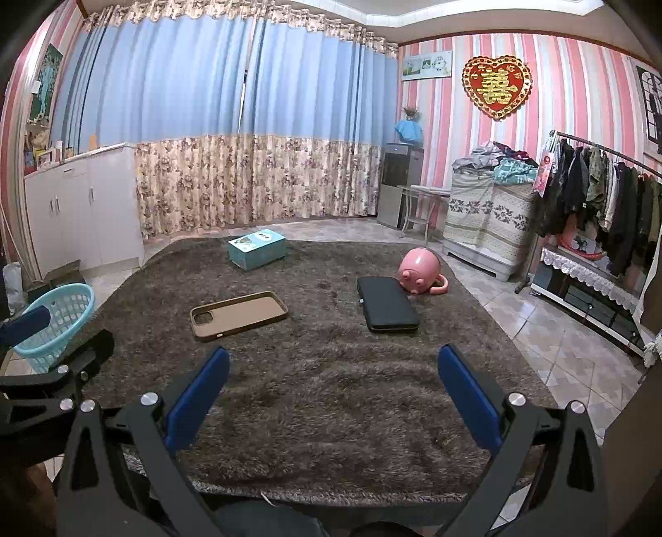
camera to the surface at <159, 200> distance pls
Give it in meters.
1.90 m

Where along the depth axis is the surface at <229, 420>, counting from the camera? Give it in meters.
0.21 m

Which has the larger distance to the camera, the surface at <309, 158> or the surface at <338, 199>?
the surface at <338, 199>

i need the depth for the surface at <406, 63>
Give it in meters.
2.41 m

